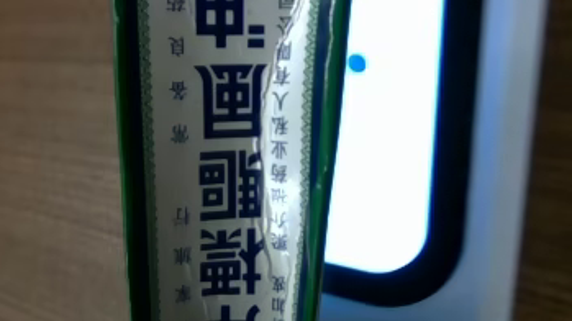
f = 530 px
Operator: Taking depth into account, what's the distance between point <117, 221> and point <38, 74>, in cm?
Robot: 9.4 centimeters
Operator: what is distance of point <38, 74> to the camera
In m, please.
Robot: 0.254 meters
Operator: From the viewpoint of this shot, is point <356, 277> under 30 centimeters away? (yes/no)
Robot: Yes
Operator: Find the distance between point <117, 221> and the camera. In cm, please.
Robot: 21.8 centimeters
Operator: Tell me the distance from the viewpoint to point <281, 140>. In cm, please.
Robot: 6.4 centimeters
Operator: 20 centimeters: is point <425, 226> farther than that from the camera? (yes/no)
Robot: No
